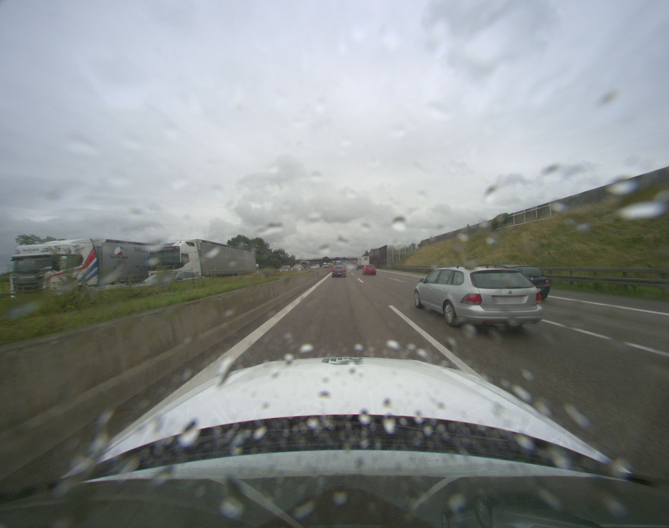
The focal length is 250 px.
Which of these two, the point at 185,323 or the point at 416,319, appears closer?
the point at 185,323

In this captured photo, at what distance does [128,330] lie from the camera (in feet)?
10.2

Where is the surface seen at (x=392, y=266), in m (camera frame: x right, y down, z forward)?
(13.79, 0.94, 64.77)

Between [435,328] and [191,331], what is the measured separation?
5.06 m

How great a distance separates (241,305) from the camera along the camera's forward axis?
6462 mm

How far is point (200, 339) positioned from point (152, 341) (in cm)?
103

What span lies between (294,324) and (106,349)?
3970 mm

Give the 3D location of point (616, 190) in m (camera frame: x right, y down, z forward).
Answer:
(25.10, -6.42, 22.65)

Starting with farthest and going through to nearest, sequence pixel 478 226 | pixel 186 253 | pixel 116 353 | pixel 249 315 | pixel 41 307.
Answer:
pixel 478 226 → pixel 186 253 → pixel 249 315 → pixel 41 307 → pixel 116 353

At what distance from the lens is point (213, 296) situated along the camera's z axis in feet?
17.5

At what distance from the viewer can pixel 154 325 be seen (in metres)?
3.52

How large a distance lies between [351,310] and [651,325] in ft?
23.7

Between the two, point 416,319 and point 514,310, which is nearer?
point 514,310

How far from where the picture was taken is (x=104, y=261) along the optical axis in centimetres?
1706

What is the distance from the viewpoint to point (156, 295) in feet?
18.9

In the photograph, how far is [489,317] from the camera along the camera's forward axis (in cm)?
447

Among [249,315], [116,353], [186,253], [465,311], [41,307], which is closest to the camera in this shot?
[116,353]

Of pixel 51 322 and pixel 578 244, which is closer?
pixel 51 322

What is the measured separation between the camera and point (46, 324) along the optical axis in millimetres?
2942

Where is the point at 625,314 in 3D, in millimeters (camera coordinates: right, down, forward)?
(7971, 1441, 6974)

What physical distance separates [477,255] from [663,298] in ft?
81.5

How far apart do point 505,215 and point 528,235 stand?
10.8m

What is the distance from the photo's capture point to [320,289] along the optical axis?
15.2 metres
